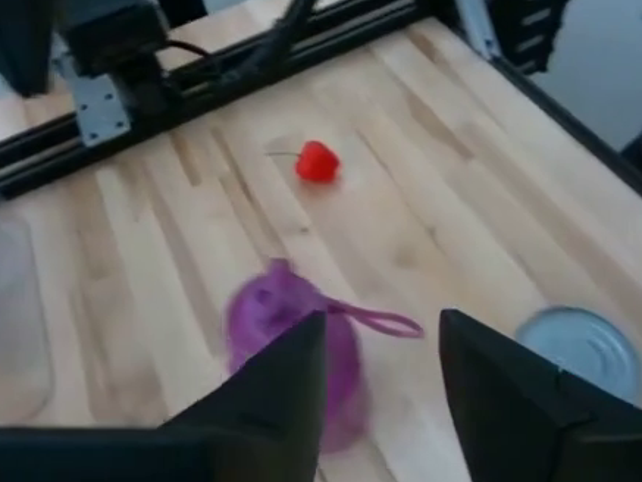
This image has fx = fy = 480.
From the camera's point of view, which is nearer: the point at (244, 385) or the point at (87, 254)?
point at (244, 385)

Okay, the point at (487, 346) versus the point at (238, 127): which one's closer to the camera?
point at (487, 346)

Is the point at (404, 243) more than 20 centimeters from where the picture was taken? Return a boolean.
True

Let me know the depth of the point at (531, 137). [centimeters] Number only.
47.5

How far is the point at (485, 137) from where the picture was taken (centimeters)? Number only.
48.3

